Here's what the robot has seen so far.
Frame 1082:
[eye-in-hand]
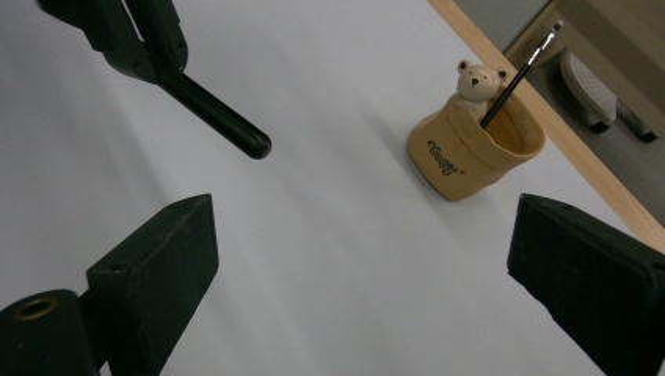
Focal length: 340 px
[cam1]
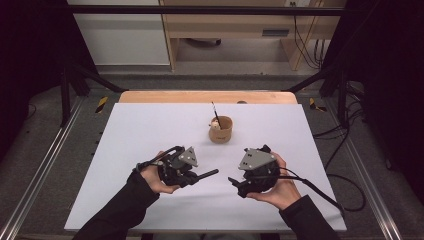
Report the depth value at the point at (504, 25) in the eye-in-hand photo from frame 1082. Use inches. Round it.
about 53 in
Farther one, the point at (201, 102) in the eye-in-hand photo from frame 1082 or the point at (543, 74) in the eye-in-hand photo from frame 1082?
the point at (543, 74) in the eye-in-hand photo from frame 1082
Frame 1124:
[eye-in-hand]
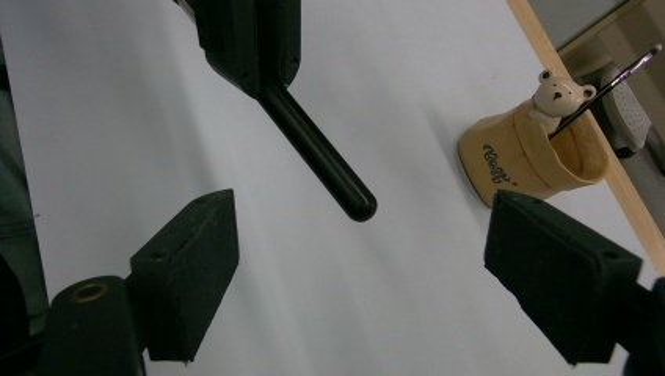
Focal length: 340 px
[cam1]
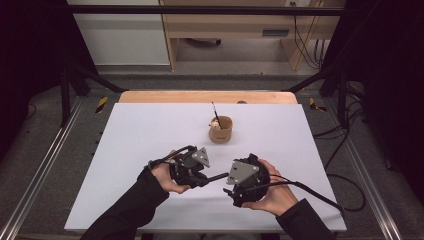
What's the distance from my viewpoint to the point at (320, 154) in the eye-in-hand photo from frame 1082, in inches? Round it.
about 11 in
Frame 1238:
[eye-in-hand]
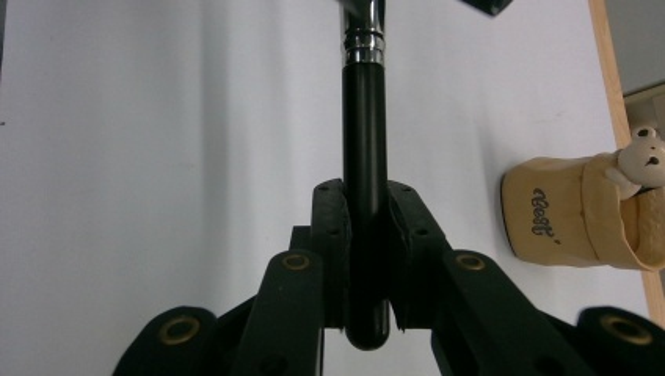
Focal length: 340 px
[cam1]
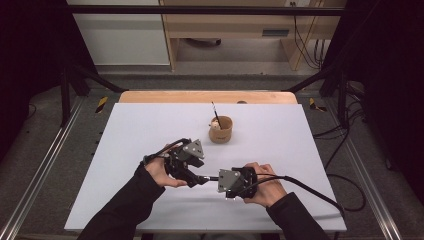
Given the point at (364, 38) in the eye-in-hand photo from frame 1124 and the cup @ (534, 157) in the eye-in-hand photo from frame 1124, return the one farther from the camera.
the point at (364, 38) in the eye-in-hand photo from frame 1124
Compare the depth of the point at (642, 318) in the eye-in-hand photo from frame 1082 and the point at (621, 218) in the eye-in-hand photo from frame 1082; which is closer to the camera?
the point at (642, 318) in the eye-in-hand photo from frame 1082
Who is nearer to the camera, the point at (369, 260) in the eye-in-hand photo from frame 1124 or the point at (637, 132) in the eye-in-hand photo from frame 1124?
the point at (369, 260) in the eye-in-hand photo from frame 1124
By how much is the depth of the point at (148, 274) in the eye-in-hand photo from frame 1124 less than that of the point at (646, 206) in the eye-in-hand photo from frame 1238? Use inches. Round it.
7 in
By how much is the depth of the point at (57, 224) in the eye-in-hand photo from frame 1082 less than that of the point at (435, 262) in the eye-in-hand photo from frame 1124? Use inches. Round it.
2 in
